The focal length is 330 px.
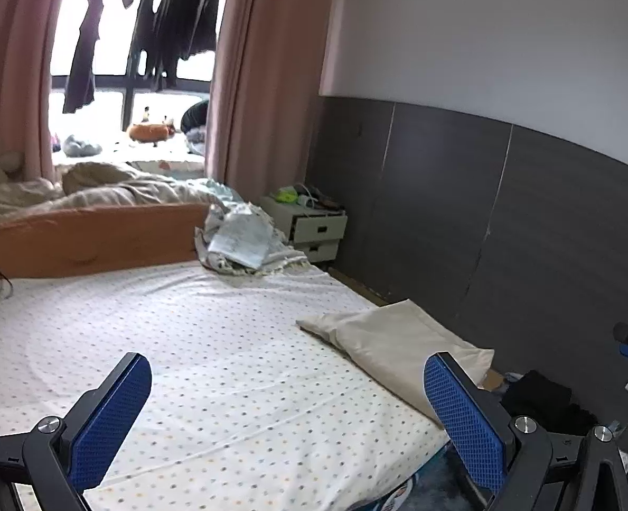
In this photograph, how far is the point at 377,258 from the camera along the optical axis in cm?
194.3

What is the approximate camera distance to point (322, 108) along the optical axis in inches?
84.44

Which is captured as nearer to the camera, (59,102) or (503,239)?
(503,239)

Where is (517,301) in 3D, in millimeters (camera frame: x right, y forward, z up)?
(961, 1308, -208)

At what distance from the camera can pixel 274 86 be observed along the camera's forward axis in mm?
1791

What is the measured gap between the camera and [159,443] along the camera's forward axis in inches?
16.33

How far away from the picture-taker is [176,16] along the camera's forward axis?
1554mm

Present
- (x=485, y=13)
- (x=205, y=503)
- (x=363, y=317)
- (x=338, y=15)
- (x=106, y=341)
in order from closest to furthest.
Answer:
(x=205, y=503)
(x=106, y=341)
(x=363, y=317)
(x=485, y=13)
(x=338, y=15)

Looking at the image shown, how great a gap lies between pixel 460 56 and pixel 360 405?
1.707m

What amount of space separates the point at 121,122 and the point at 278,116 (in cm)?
132.8

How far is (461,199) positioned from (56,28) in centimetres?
221.3

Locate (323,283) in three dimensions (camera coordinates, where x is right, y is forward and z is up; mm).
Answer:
(31, 1057, -90)

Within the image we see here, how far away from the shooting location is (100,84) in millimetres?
1858

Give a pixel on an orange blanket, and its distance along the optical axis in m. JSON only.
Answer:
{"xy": [72, 240], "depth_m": 0.802}

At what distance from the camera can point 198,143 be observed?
2.002 meters

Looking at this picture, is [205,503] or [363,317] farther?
[363,317]

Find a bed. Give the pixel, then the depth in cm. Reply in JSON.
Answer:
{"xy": [188, 367], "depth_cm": 59.7}

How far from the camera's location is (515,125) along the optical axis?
1.229 meters

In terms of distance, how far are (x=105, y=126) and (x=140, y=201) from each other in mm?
1649
